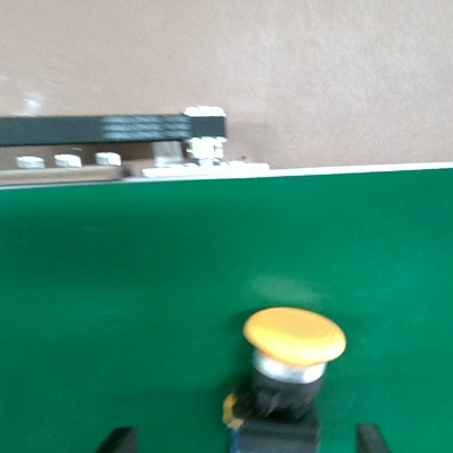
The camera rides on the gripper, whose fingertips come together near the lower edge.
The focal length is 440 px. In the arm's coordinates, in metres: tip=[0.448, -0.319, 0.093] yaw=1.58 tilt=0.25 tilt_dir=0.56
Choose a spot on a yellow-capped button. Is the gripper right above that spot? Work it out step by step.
Yellow-capped button: at (289, 394)
Spot straight below the gripper: (245, 416)
Offset right in the image ~ 0.018 m
Offset up in the image ~ 0.010 m
Image right, in the arm's axes = (cos(yaw), sin(yaw)) = (cos(1.58), sin(1.58)) = (-0.009, 1.000)
Image up, in the arm's axes = (-sin(yaw), cos(yaw)) = (-1.000, -0.009)
Move = offset right * image right + offset up * image up = 0.018 * (-0.009, 1.000) + 0.010 * (-1.000, -0.009) = (-0.010, 0.018) m
Target = tip + move = (0.448, -0.319) + (-0.010, 0.018) = (0.438, -0.301) m
Distance to move = sqrt((-0.010)**2 + 0.018**2) = 0.021 m
Lined up (within 0.02 m)? 0.021 >= 0.02, so no
